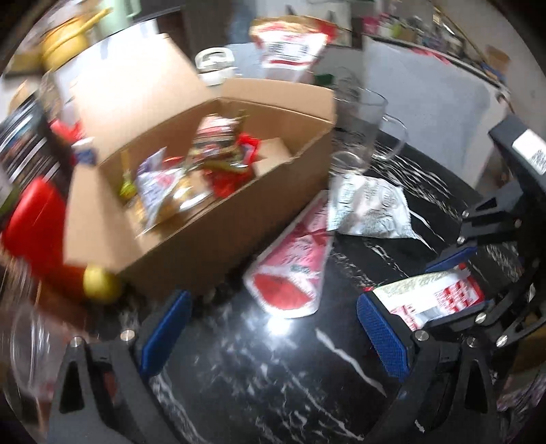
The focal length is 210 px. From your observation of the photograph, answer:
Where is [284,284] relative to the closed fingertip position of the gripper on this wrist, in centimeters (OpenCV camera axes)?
(1.0, 1.0, 4.1)

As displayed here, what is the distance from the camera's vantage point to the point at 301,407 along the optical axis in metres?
0.12

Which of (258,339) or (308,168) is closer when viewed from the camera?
(258,339)

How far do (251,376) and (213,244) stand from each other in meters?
0.11

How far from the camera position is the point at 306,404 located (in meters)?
0.12

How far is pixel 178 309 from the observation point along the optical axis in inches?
3.59

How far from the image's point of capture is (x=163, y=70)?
260mm

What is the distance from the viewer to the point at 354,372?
5.09 inches

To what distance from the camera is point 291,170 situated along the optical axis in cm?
16.8

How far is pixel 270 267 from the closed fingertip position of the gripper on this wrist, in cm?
5.4

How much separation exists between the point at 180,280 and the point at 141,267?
4.1cm

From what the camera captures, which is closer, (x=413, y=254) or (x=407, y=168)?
(x=413, y=254)

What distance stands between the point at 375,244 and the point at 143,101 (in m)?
0.40

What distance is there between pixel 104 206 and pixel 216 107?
0.833ft

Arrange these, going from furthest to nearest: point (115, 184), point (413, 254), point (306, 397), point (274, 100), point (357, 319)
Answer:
point (115, 184) > point (274, 100) > point (413, 254) > point (357, 319) > point (306, 397)

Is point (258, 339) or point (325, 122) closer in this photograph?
point (258, 339)

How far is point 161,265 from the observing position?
126 millimetres

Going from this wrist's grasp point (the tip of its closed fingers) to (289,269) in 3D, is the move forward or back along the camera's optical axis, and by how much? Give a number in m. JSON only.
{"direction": "forward", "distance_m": 0.047}

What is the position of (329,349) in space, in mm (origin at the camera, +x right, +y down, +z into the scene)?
(46, 95, 145)

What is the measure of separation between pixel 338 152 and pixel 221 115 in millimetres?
223

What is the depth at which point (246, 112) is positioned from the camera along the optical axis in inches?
11.13

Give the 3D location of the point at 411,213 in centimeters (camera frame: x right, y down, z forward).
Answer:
(17.3, -2.2, 21.8)

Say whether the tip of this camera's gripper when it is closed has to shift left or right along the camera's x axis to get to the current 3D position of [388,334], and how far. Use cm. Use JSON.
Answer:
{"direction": "right", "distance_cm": 4.9}

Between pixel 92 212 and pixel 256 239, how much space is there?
16.1cm

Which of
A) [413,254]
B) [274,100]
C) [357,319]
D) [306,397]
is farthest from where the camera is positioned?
[274,100]

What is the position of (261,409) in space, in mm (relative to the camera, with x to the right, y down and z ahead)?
(-8, 138, 119)

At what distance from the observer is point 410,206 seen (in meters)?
0.23
